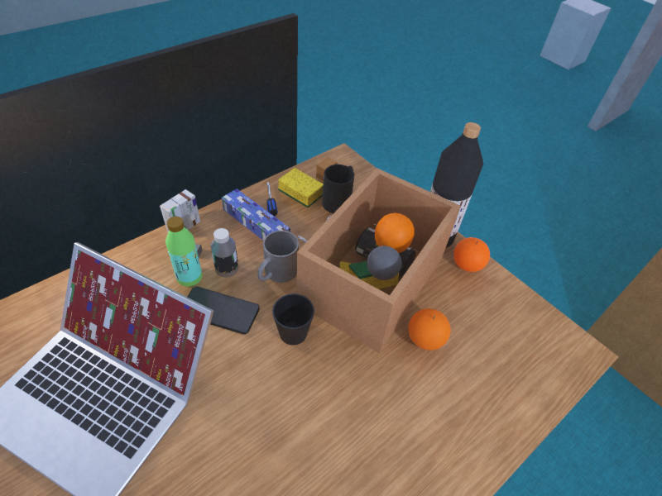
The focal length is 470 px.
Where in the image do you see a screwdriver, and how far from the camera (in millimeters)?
(271, 202), 1162 millimeters

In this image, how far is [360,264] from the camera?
3.200ft

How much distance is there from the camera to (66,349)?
0.887 metres

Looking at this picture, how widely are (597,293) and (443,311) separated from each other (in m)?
1.321

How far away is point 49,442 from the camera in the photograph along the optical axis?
77.7 cm

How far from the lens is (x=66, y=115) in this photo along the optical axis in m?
1.062

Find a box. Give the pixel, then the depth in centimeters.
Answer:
(251,214), 110.5 centimeters

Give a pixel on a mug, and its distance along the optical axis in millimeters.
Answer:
[335, 190], 1124 millimeters

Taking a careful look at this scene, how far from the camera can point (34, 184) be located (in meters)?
1.113

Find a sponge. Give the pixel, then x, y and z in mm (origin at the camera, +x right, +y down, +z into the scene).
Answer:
(300,187), at (-75, -152, 1184)

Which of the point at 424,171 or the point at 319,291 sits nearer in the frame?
the point at 319,291

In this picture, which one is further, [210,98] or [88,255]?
[210,98]

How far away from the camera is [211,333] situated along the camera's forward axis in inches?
37.03

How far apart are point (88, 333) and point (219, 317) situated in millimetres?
241

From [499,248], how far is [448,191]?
124.5 centimetres

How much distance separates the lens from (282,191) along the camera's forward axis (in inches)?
47.89

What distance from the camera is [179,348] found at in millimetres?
817

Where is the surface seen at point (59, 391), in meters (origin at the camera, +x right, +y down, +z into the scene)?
(-0.476, 0.252, 0.833)

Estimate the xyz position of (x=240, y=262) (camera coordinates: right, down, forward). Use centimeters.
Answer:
(-20.3, 3.2, 106.3)

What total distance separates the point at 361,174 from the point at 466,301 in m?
0.461

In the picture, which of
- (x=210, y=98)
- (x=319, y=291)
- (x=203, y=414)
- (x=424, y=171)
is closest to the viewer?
(x=203, y=414)
